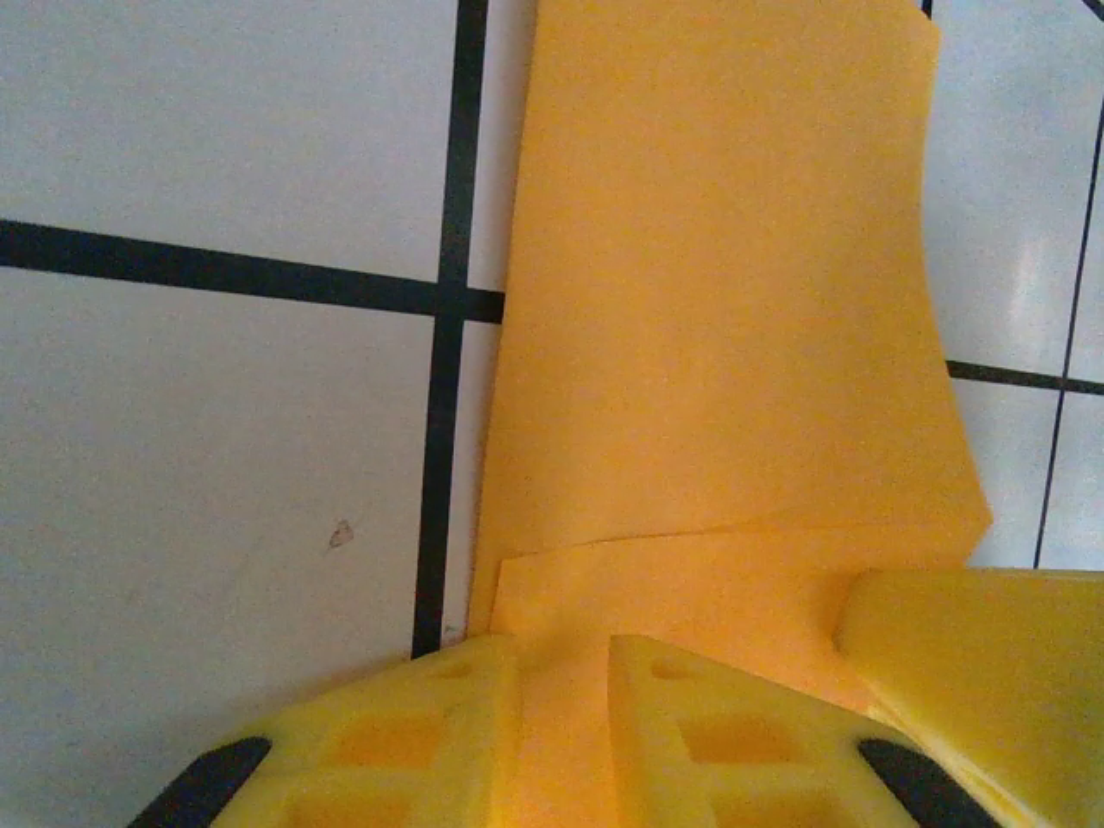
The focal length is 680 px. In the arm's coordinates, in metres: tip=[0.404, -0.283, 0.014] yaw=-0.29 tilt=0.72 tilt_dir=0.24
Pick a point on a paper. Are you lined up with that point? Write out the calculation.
Paper: at (727, 311)
Going straight down, the gripper lands at: (541, 655)
Error right in the image ≈ 0.036 m
Error up in the image ≈ 0.049 m
Image right, in the arm's axes = (cos(yaw), sin(yaw)) = (cos(-0.29), sin(-0.29)) = (0.958, -0.286)
Image up, in the arm's axes = (-sin(yaw), cos(yaw)) = (0.286, 0.958)
Move = error right * image right + error up * image up = 0.036 * (0.958, -0.286) + 0.049 * (0.286, 0.958) = (0.049, 0.037) m
Goal = tip + move = (0.404, -0.283) + (0.049, 0.037) = (0.453, -0.246) m
Length of the move = sqrt(0.049^2 + 0.037^2) = 0.061 m
Lined up (within 0.02 m)? 0.061 >= 0.02, so no
